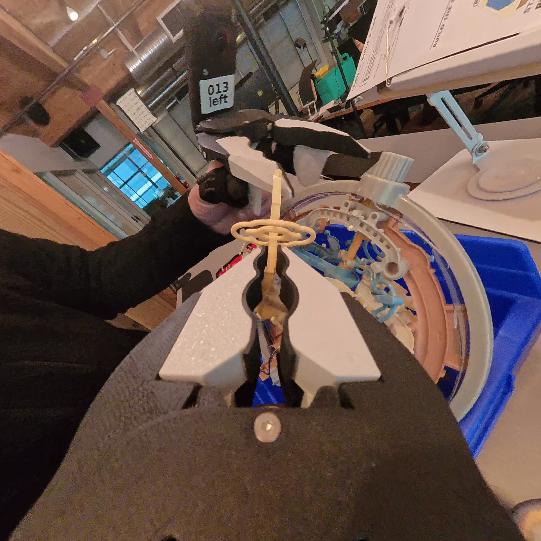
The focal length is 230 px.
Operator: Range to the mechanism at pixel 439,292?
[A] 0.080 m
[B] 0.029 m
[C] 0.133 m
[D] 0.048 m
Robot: C
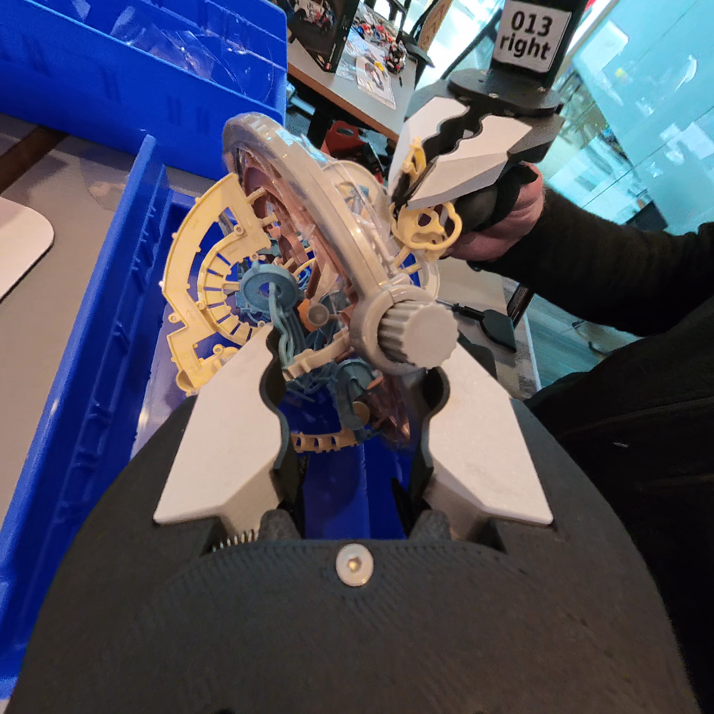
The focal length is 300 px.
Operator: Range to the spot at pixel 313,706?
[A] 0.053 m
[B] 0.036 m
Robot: B
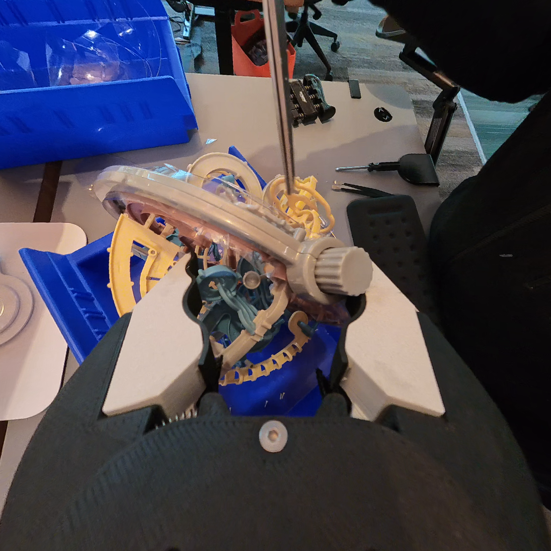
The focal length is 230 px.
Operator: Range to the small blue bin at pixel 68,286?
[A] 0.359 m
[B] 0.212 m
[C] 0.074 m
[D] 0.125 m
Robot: B
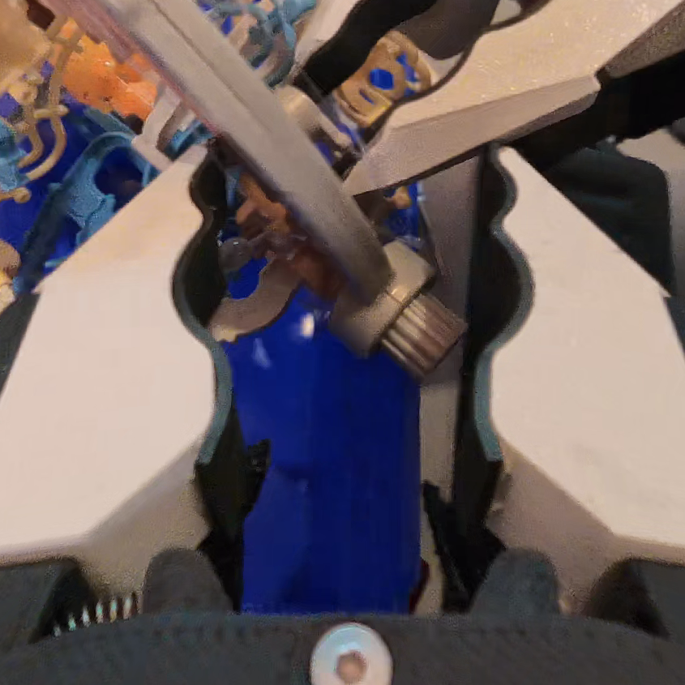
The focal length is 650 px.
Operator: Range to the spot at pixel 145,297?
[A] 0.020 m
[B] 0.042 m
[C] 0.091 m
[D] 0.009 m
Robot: C
